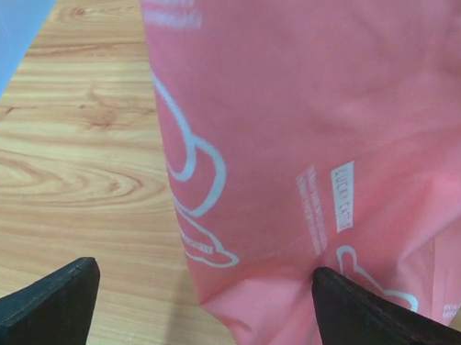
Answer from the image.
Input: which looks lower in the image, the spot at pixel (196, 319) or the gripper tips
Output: The spot at pixel (196, 319)
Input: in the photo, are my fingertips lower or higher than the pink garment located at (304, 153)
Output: Lower
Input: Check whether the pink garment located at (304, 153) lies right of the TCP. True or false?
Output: True
